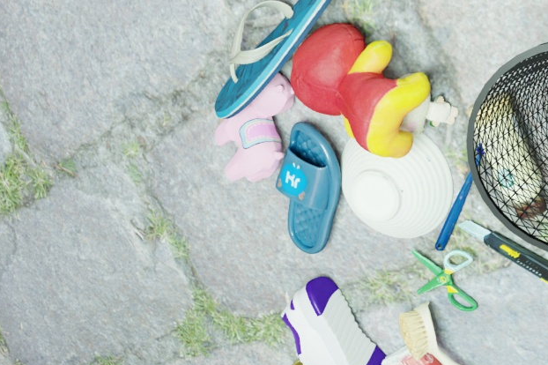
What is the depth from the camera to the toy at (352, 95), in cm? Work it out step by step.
Opposite edges: (293, 56), (412, 144)
Actual span across the view ≈ 19.2 cm
Span in pixels = √((412 − 293)² + (144 − 56)²) = 148 px
Focal length ≈ 810 px
Distance = focal length × actual span ÷ span in pixels = 810 × 19.2 ÷ 148 = 105.1 cm
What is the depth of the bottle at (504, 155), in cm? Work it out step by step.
Opposite edges: (483, 102), (531, 217)
Actual span across the view ≈ 15.9 cm
Span in pixels = √((531 − 483)² + (217 − 102)²) = 125 px
Distance = focal length × actual span ÷ span in pixels = 810 × 15.9 ÷ 125 = 103.0 cm
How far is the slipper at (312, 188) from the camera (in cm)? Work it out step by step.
Opposite edges: (323, 135), (293, 243)
Actual span across the view ≈ 16.4 cm
Span in pixels = √((323 − 293)² + (243 − 135)²) = 112 px
Distance = focal length × actual span ÷ span in pixels = 810 × 16.4 ÷ 112 = 118.6 cm
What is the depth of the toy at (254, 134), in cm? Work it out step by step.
Opposite edges: (275, 74), (274, 172)
Actual span across the view ≈ 14.2 cm
Span in pixels = √((275 − 274)² + (172 − 74)²) = 98 px
Distance = focal length × actual span ÷ span in pixels = 810 × 14.2 ÷ 98 = 117.4 cm
